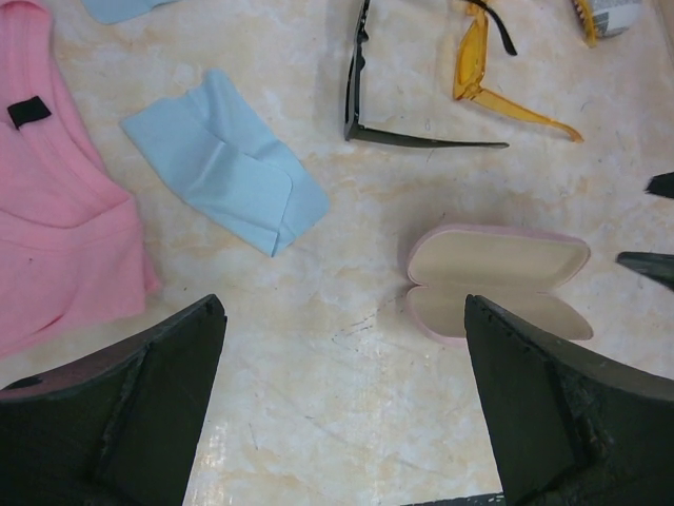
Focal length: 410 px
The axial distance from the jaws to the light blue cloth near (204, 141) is 17 cm.
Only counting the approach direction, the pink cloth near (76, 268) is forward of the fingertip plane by 7 cm.
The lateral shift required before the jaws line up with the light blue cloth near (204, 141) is 10 cm left.
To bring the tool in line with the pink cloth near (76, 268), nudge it left.
